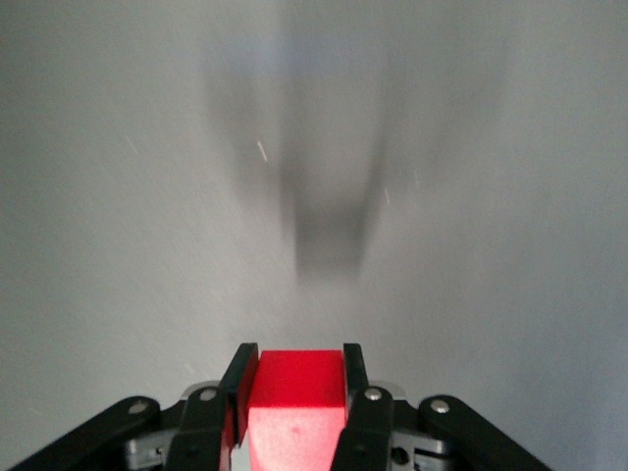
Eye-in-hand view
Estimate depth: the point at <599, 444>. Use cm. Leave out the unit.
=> 28.4
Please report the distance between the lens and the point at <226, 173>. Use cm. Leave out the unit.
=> 19.2
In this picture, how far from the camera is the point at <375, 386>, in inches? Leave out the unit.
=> 4.8
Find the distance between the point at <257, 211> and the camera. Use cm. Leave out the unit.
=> 20.0
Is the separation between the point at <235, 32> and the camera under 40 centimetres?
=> yes
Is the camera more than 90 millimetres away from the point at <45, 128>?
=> yes
